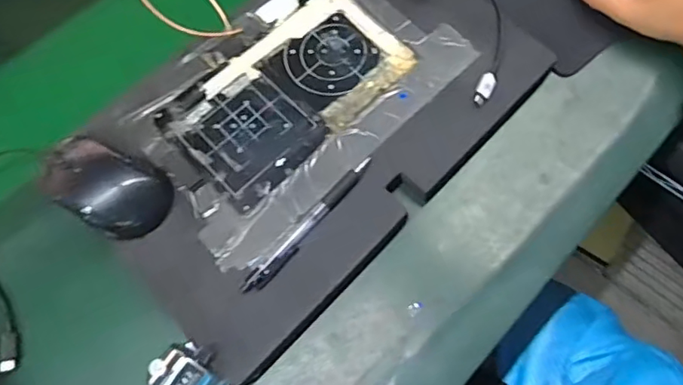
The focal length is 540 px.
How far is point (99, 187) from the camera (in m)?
0.432
